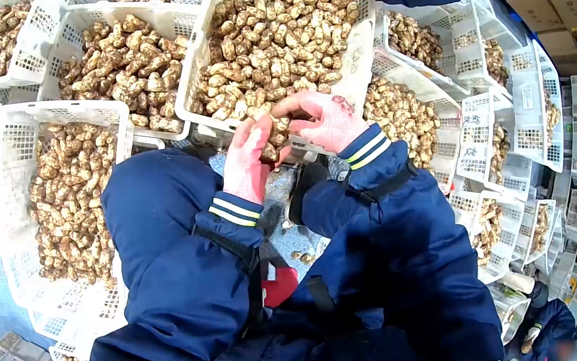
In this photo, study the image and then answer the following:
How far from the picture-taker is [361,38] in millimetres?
522

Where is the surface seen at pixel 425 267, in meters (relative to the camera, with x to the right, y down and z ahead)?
(0.185, 0.112, 0.302)

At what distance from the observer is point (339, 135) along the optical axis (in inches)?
12.55

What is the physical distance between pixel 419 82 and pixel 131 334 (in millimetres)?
987

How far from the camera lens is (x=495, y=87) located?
0.647m

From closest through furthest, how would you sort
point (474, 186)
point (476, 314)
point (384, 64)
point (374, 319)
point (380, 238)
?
point (476, 314) → point (380, 238) → point (374, 319) → point (384, 64) → point (474, 186)

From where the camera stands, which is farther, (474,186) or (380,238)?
(474,186)

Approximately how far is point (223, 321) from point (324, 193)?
39.5 cm

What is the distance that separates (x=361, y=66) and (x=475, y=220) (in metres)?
0.606

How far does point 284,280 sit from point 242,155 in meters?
0.577

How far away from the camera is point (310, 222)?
2.150ft

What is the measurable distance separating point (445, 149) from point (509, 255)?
63.8cm

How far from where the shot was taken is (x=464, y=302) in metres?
0.223

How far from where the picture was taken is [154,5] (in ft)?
1.652

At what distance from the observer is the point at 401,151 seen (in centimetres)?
31.1

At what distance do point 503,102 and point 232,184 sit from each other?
964mm

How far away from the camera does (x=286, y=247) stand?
849 mm

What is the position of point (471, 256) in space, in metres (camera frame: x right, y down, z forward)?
(0.259, 0.100, 0.290)

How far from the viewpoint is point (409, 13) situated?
2.775 ft

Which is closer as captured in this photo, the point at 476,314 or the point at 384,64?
the point at 476,314

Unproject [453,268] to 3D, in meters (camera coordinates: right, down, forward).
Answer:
(0.218, 0.109, 0.279)

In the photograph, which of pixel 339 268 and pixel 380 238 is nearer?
pixel 380 238

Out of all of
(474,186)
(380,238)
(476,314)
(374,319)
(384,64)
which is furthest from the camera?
(474,186)
